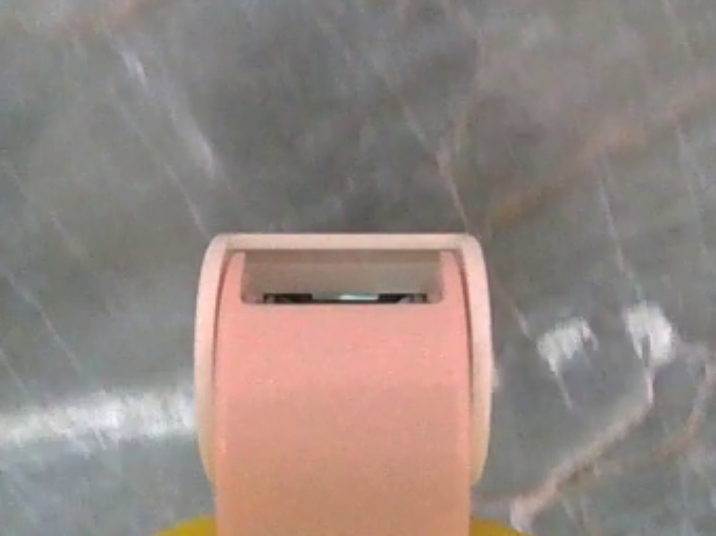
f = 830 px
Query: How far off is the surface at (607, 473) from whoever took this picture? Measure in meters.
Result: 0.133 m
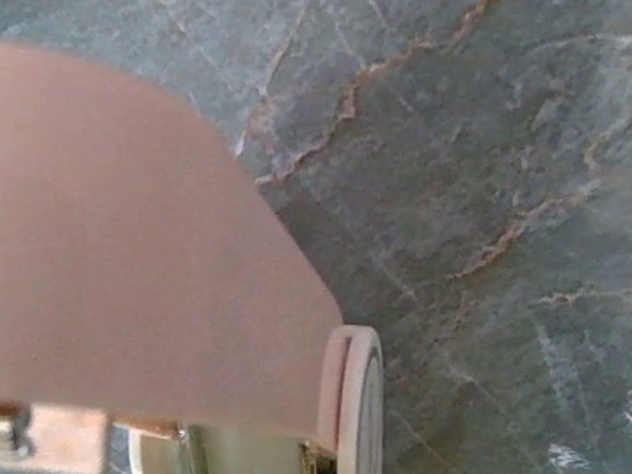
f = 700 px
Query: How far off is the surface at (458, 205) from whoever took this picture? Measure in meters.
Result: 0.091 m
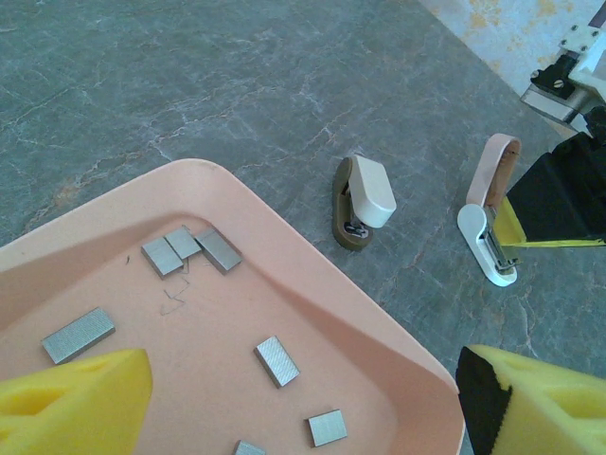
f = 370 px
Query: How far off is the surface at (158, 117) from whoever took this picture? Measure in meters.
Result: 0.253 m
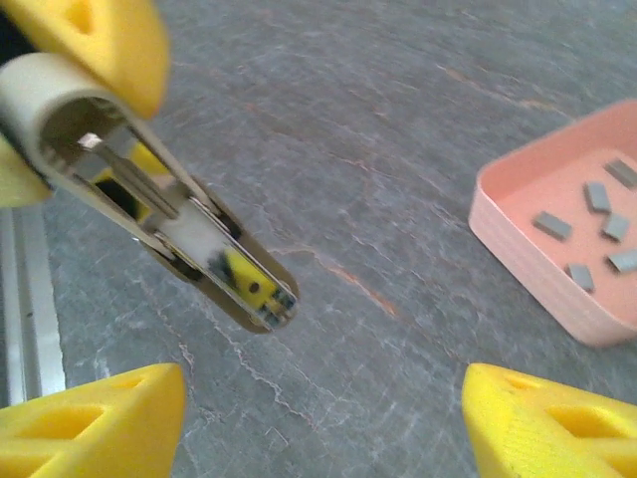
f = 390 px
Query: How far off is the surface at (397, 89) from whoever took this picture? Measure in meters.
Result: 0.380 m
